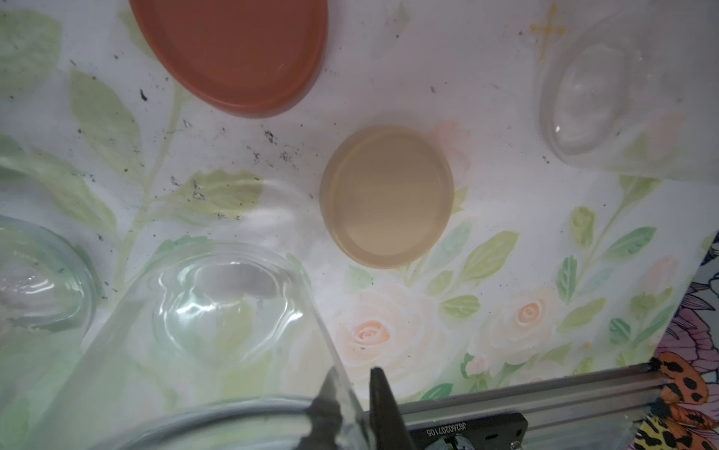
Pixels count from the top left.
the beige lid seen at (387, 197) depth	0.16 m.
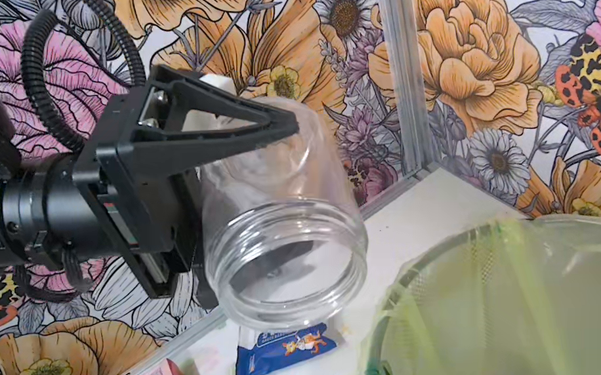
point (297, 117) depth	0.26 m.
